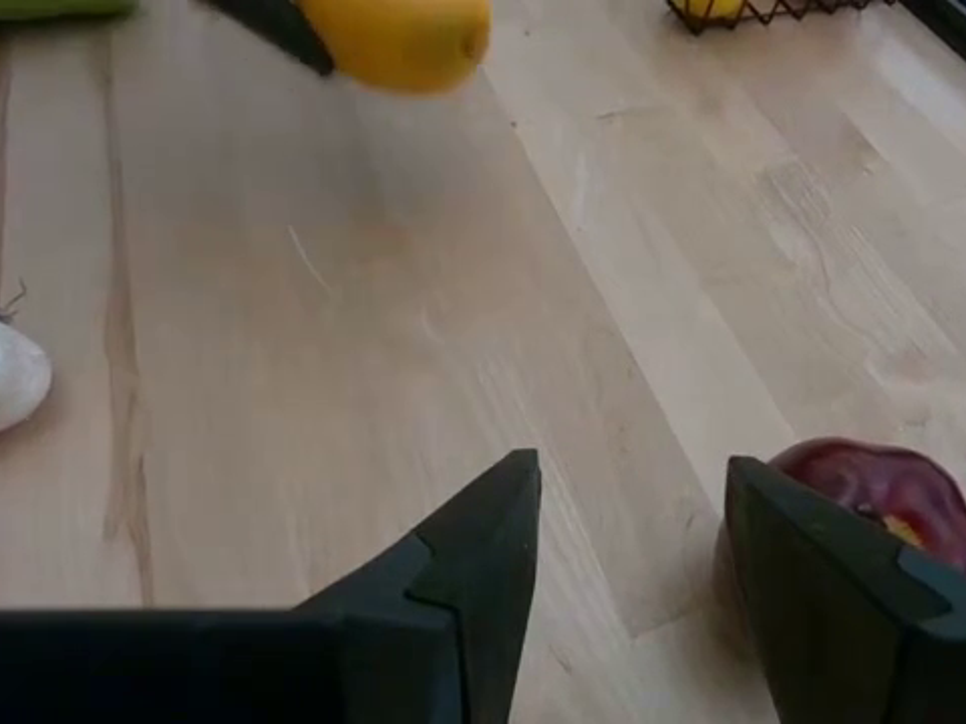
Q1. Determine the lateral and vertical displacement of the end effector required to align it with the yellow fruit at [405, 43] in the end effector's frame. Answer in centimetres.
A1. left 7.2 cm, then up 8.2 cm

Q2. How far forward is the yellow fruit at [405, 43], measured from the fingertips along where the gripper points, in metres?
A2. approx. 0.161 m

